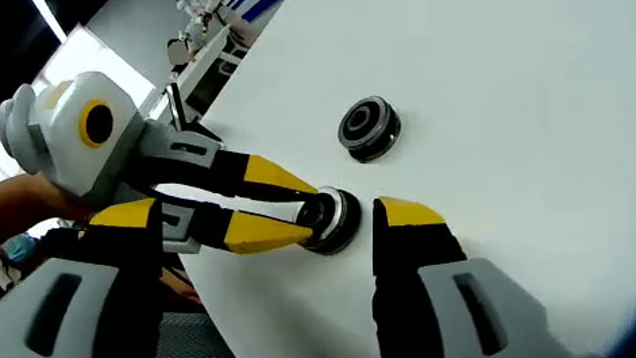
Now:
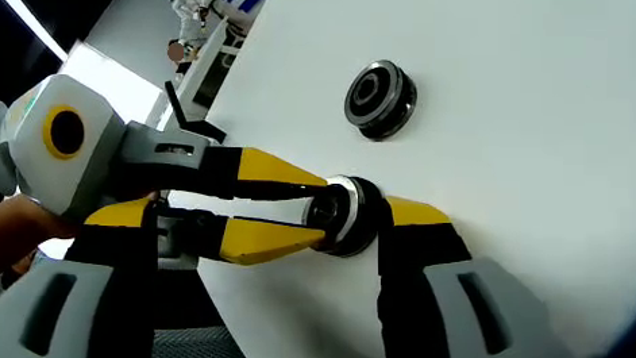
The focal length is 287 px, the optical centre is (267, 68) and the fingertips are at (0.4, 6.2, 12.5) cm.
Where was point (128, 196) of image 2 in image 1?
[143, 186]
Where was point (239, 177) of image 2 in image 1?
[245, 179]
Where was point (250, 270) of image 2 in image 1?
[235, 263]
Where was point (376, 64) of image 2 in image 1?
[369, 98]
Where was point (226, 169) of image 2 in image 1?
[234, 171]
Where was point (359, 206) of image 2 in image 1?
[342, 213]
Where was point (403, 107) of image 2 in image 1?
[387, 137]
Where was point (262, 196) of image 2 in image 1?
[261, 197]
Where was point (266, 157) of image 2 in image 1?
[269, 164]
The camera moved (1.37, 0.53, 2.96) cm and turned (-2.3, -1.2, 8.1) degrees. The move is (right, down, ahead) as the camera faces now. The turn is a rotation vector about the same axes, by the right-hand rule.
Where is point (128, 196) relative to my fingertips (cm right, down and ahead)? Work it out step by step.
In image 1: (143, 186)
Lens distortion: too large to triangulate
Depth by eye: about 15.3 cm
Right of the camera: about -8.8 cm
Down from the camera: about 8.1 cm
From the fingertips = (right, down, depth) - fingertips = (-8.8, 8.1, 15.3) - (0.4, 6.2, 12.5) = (-9.2, 1.9, 2.8) cm
Between the fingers? no
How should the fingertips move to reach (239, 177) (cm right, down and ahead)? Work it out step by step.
In image 1: (245, 179)
Lens distortion: small
Corrected for the turn = (245, 179) rotated by (2.3, 1.2, -8.1) degrees = (266, 167)
Disparity in x = 266 - 239 = 27 px
Pixels from centre = 266 - 267 = -1 px
Depth = (focal length * move right - pixels from centre * move ahead) / disparity = (287 * 1.37 - (-1) * 2.96) / 27 = (393.19 - (-2.96)) / 27 = 396.15 / 27 = 14.7 cm
Right of the camera: about -1.5 cm
Down from the camera: about 5.9 cm
From the fingertips = (right, down, depth) - fingertips = (-1.5, 5.9, 14.7) - (0.4, 6.2, 12.5) = (-1.9, -0.3, 2.2) cm
Between the fingers? no
